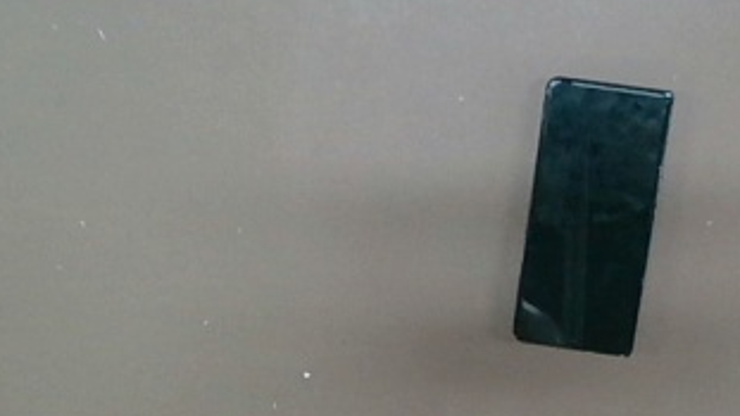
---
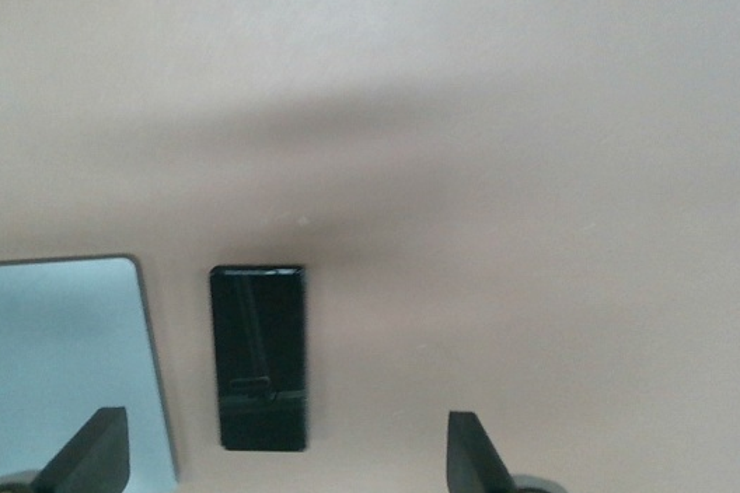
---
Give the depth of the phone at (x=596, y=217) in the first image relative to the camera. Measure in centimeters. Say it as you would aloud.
Fifty-three centimetres.
